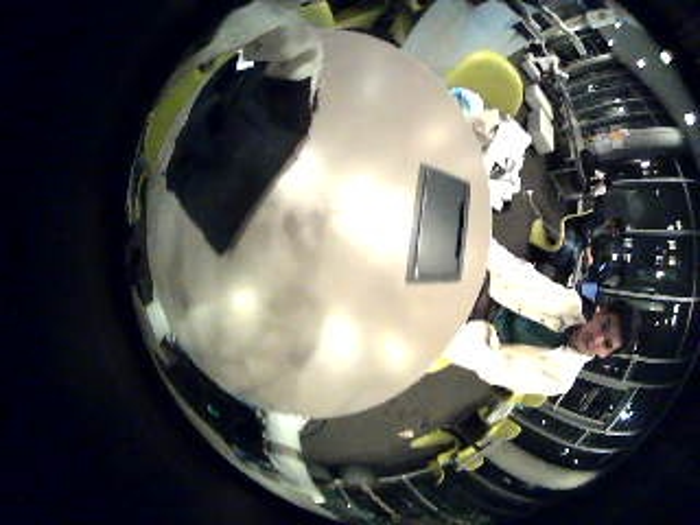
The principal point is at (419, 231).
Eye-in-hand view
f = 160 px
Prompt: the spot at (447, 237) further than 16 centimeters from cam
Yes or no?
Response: yes

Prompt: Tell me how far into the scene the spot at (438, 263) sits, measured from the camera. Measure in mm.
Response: Somewhere near 324 millimeters.

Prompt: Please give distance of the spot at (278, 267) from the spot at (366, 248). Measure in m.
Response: ~0.142 meters

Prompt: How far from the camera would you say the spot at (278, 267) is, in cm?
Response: It's about 19.3 centimeters away.

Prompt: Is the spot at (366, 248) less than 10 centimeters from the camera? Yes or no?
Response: no

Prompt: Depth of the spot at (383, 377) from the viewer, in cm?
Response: Looks like 26.9 centimeters.

